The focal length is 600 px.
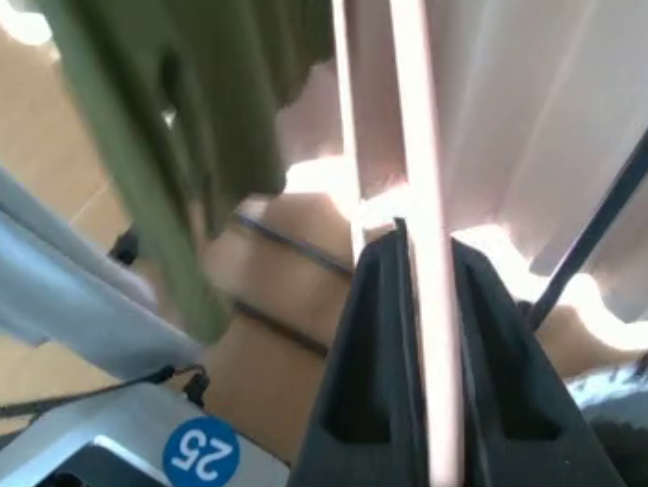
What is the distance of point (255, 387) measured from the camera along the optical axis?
1075mm

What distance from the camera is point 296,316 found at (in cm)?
111.7

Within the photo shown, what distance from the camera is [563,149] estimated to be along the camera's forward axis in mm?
870

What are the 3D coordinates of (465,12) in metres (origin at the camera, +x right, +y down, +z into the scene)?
(0.173, -0.284, 0.759)

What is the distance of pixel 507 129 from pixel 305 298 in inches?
18.42

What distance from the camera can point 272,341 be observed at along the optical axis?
43.39 inches

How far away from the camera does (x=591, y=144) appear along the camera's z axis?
2.751 ft

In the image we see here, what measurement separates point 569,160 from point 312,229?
0.493 meters

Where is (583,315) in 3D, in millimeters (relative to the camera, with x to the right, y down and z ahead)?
(486, 133, 1112)

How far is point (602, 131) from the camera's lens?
0.807 metres

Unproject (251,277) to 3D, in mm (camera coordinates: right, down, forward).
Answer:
(-134, 64, 1148)

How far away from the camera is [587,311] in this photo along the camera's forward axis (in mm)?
1118

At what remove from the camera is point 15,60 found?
1.404 metres

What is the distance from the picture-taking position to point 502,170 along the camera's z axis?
3.253ft
